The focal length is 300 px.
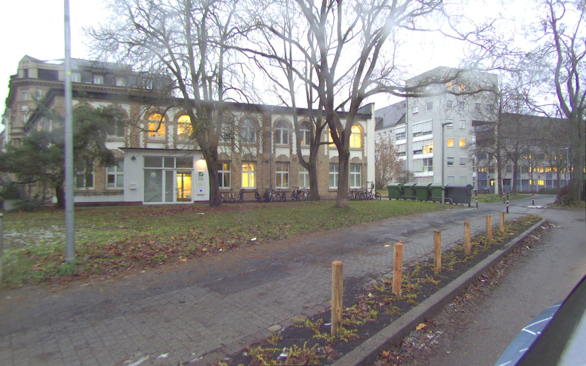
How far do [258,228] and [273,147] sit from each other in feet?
56.8

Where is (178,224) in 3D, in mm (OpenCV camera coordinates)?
(-3487, 1368, 9547)

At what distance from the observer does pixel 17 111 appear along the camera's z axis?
142 ft

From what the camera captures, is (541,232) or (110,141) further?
(110,141)

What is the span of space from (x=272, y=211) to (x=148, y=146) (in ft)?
47.1

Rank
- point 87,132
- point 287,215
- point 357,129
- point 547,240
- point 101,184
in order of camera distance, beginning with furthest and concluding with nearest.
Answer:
point 357,129 > point 101,184 > point 87,132 > point 287,215 > point 547,240

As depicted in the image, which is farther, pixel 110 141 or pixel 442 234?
pixel 110 141

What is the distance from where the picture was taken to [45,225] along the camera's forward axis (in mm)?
10181

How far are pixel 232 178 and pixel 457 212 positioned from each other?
54.0ft

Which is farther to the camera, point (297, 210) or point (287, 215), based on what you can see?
point (297, 210)

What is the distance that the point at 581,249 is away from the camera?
22.4 ft

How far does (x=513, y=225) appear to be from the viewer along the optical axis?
894cm

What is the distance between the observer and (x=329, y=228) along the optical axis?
347 inches

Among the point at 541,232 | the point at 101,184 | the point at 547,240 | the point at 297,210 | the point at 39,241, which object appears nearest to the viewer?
the point at 39,241

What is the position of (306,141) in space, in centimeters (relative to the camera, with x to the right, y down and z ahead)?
(178, -368, 3061)

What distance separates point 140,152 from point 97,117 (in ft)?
16.7

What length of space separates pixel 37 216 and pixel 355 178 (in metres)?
22.7

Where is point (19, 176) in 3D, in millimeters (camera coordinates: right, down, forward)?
(-12554, -144, 14107)

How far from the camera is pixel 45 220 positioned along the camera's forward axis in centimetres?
1140

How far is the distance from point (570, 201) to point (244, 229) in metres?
20.6

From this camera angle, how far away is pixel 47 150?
1552cm

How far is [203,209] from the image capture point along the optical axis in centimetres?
1483

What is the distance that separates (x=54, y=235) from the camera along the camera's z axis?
26.5 feet
